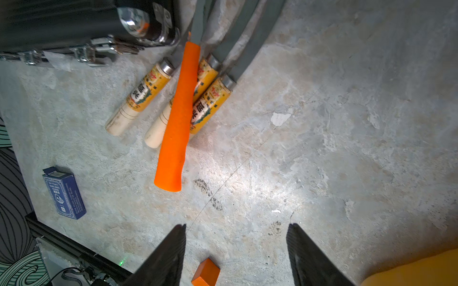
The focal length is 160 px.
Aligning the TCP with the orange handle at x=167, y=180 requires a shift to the left.
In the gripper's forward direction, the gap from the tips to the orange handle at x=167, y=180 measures 75 millimetres.
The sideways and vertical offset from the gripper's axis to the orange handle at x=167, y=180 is 72 millimetres to the left and 25 millimetres down.
